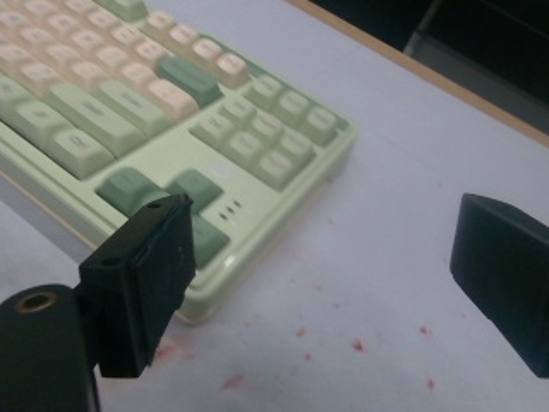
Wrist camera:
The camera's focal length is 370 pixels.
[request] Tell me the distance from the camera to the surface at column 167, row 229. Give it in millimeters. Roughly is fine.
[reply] 84 mm
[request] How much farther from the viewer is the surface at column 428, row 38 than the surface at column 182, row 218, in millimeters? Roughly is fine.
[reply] 1352 mm
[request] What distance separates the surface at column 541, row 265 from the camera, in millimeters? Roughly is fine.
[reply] 70 mm
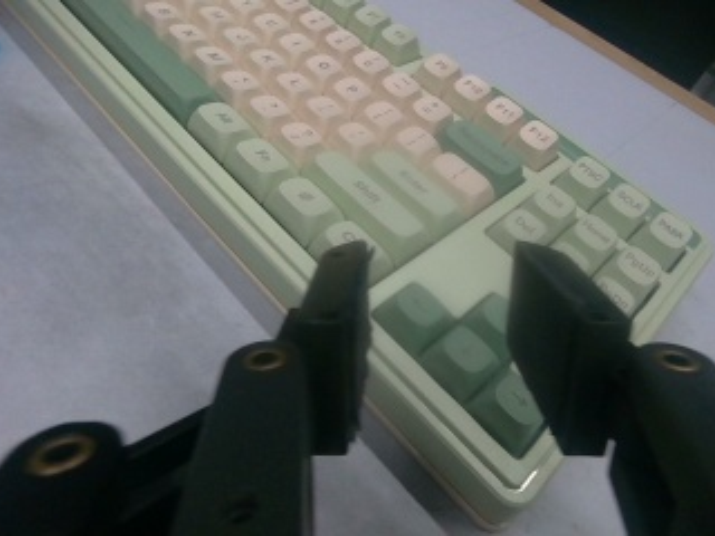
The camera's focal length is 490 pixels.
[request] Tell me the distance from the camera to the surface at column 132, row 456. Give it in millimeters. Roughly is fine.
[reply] 65 mm
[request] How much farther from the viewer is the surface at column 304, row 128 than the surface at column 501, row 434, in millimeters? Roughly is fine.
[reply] 58 mm
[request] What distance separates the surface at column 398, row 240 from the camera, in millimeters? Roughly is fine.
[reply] 157 mm
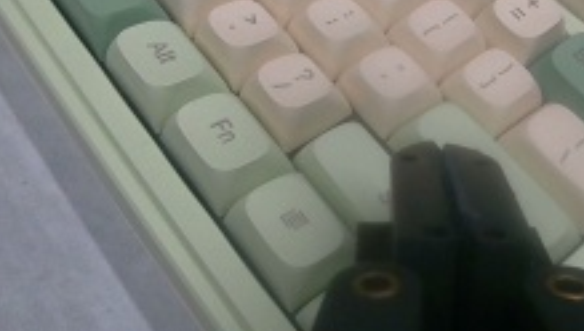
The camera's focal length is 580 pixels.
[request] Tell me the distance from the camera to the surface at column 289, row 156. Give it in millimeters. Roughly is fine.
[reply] 120 mm
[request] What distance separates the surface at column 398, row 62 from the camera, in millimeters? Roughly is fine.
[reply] 126 mm
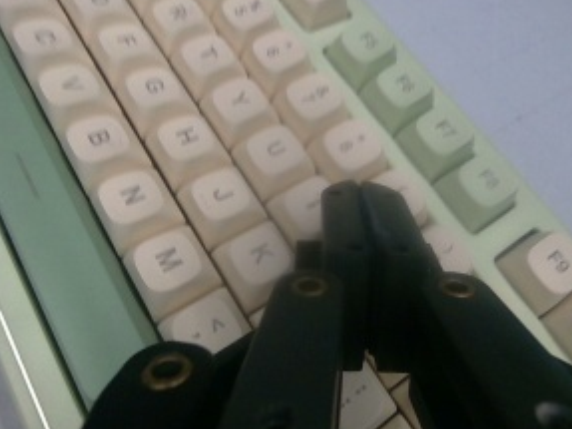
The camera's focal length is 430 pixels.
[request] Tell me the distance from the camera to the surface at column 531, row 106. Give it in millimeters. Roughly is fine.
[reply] 189 mm
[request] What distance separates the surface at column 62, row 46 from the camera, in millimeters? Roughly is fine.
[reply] 124 mm
